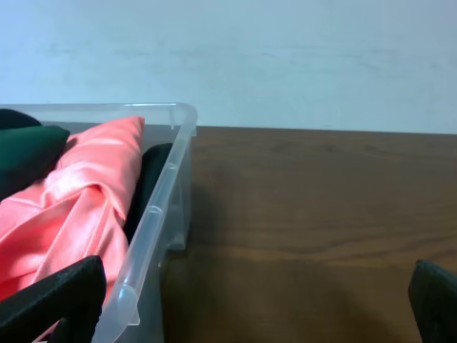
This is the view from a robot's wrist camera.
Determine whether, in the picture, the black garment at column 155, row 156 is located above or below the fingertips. above
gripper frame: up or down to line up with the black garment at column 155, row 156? down
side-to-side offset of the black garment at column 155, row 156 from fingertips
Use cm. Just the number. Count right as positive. -9.0
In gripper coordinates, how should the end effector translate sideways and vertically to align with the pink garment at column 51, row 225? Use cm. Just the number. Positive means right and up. -12.1, -3.3
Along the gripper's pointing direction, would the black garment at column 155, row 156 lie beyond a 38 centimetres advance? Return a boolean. false
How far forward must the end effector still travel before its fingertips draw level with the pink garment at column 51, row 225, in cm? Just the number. 7.8
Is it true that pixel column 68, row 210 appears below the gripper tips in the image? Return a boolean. false
